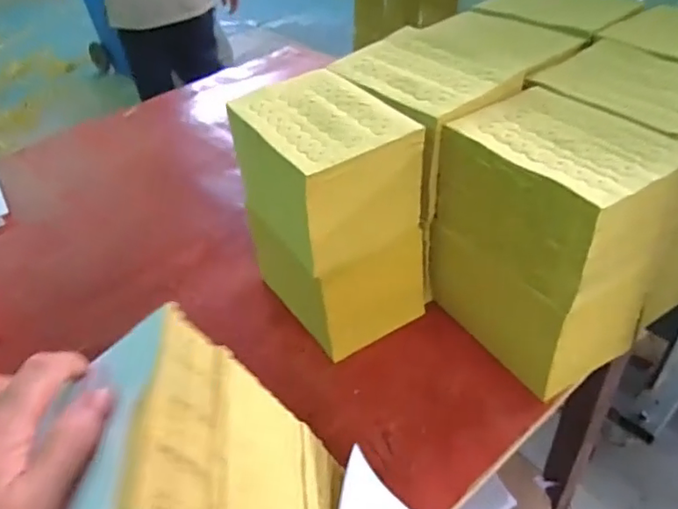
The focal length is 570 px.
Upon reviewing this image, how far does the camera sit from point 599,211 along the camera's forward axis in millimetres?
390

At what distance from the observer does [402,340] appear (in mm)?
580

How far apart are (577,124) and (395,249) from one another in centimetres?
18.8

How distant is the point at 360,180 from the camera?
18.33 inches

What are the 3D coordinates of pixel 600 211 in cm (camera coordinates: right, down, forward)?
(17.9, -2.9, 39.0)

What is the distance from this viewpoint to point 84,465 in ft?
0.865

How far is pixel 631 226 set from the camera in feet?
1.423

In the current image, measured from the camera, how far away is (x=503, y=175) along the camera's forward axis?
0.449 metres

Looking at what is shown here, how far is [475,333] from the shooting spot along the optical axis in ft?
1.871

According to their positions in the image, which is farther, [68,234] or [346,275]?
[68,234]

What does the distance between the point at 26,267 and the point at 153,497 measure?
598 millimetres

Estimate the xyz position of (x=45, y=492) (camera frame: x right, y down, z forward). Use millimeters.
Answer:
(-129, 104, 245)

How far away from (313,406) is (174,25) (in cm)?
177.4

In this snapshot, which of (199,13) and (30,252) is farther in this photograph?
(199,13)

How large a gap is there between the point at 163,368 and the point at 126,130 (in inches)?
32.25

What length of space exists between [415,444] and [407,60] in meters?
0.367

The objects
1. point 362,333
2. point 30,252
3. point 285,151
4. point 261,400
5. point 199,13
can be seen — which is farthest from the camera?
point 199,13

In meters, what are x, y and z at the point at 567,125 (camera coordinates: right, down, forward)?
(0.191, -0.107, 0.475)

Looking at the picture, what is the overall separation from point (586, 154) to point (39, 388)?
0.406 m

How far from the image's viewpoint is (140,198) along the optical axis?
825 millimetres

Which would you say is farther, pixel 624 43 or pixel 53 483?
pixel 624 43

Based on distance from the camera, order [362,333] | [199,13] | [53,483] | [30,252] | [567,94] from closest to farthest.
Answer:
[53,483] → [567,94] → [362,333] → [30,252] → [199,13]

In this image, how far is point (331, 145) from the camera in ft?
1.529
